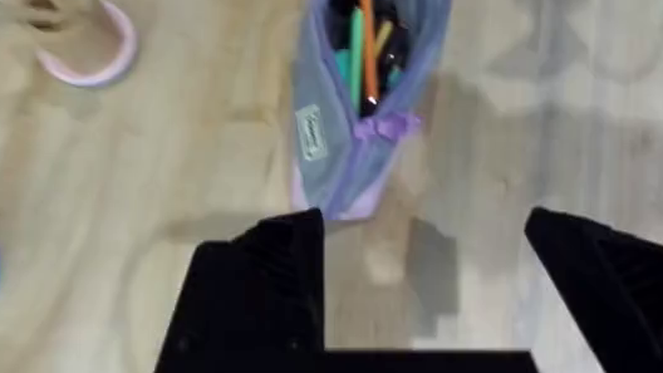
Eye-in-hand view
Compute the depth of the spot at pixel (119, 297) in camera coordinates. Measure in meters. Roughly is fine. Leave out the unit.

0.37

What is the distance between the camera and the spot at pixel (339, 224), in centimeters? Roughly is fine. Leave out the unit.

39

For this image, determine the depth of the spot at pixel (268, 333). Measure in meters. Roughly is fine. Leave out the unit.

0.12

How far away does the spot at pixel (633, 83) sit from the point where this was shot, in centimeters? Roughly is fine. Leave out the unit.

44

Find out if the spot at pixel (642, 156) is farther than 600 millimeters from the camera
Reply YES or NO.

NO

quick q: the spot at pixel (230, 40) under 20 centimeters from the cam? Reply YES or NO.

NO

